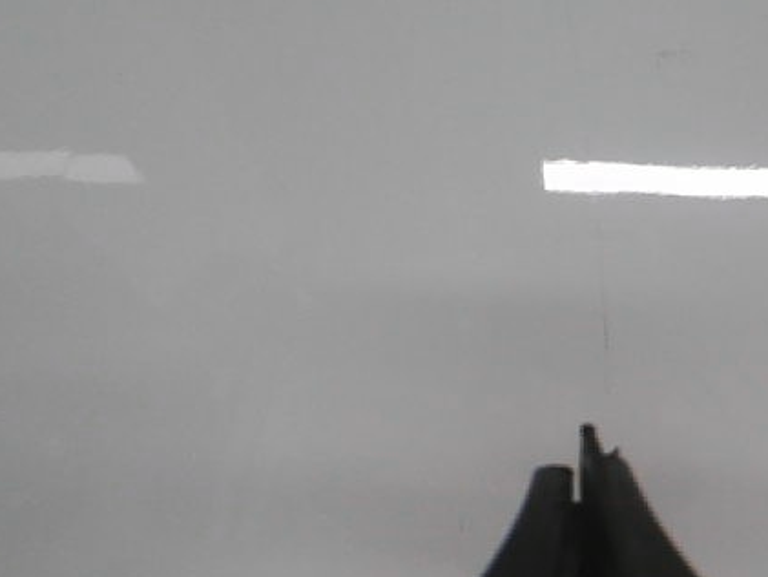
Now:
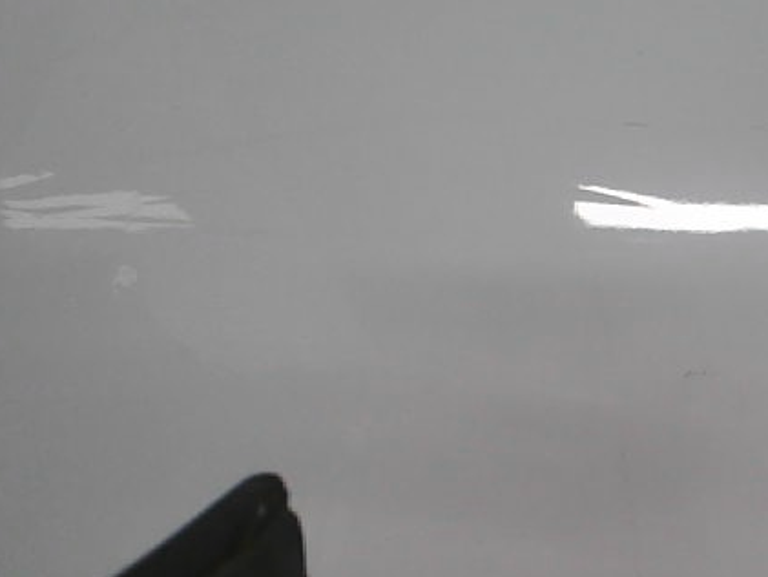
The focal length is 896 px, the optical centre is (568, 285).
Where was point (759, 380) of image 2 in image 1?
[747, 60]
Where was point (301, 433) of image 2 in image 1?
[210, 134]
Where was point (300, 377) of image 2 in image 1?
[208, 67]
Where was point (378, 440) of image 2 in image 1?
[301, 141]
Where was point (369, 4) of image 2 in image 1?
out of view
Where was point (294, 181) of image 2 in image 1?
out of view
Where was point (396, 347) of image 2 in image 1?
[323, 31]
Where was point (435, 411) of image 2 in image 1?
[368, 105]
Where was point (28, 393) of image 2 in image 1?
out of view
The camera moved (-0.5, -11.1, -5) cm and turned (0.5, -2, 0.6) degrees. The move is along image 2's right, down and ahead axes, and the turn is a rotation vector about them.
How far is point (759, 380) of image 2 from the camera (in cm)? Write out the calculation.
In image 1: (747, 60)
Lens distortion: small
Without the rotation = (747, 60) rotated by (-0.5, 2, -0.6) degrees = (777, 65)
Parallax in y = 65 - 380 = -315 px
Pixels from centre = 65 - 285 = -220 px
Depth = (focal length × move down - pixels from centre × move ahead) / parallax = (896 × (-11.1) - (-220) × (-5)) / (-315) = (-9945.6 - 1100) / (-315) = -11045.6 / (-315) = 35.1 cm
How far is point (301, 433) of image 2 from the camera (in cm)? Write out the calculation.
In image 1: (210, 134)
Lens distortion: small
Without the rotation = (210, 134) rotated by (-0.5, 2, -0.6) degrees = (245, 148)
Parallax in y = 148 - 433 = -285 px
Pixels from centre = 148 - 285 = -137 px
Depth = (focal length × move down - pixels from centre × move ahead) / parallax = (896 × (-11.1) - (-137) × (-5)) / (-285) = (-9945.6 - 685) / (-285) = -10630.6 / (-285) = 37.3 cm
